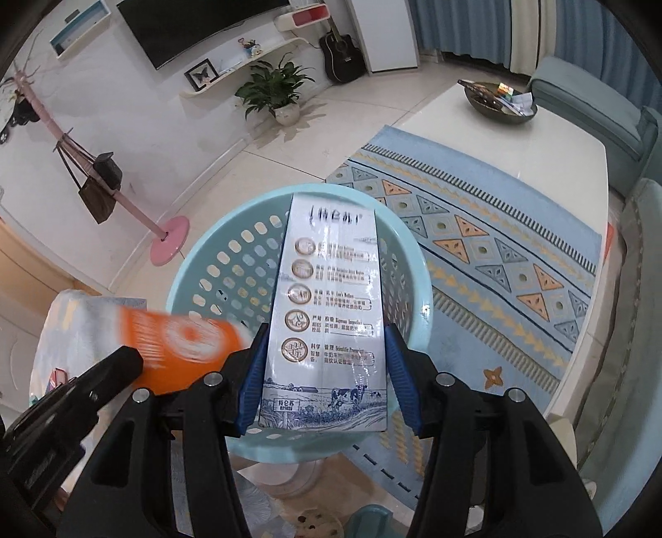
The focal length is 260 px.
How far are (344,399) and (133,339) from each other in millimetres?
128

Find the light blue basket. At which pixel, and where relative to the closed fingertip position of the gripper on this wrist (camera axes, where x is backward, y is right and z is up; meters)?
(199, 265), offset (-0.147, -0.158, 0.040)

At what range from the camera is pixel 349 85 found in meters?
1.764

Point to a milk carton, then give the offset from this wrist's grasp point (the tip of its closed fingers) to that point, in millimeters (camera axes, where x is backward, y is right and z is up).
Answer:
[327,298], offset (11, -2, 23)

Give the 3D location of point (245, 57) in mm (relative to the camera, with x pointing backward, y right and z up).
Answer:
(-1219, -580, 1440)

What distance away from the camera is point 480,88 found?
0.580 metres

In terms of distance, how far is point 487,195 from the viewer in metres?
0.485

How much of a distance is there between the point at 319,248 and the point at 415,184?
19.91 inches

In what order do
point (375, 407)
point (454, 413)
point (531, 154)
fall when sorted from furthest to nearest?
point (531, 154)
point (375, 407)
point (454, 413)

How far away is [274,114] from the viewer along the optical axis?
1528mm

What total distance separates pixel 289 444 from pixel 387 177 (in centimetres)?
58.7

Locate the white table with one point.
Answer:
[571,137]

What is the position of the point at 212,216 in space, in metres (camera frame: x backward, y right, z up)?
(-1.369, -0.695, 0.309)

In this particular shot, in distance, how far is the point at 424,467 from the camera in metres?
0.294

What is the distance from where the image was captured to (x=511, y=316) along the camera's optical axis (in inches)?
14.20

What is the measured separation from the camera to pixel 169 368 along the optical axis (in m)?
0.124

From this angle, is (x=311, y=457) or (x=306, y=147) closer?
(x=311, y=457)

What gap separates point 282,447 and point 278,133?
1866 mm

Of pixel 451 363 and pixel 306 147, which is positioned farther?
pixel 306 147

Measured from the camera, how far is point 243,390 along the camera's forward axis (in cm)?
7.4
